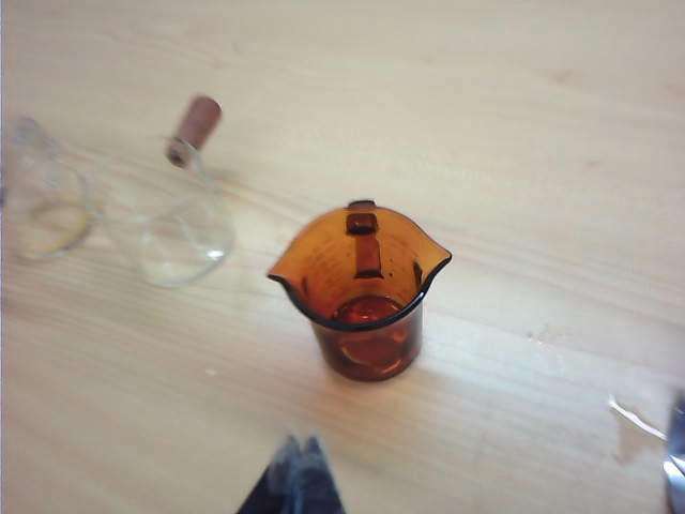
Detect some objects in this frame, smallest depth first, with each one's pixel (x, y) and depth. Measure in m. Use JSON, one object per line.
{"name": "amber glass measuring cup", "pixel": [362, 272], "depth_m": 0.233}
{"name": "clear glass cup", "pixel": [158, 202], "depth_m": 0.309}
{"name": "clear glass cup", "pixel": [47, 215], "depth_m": 0.313}

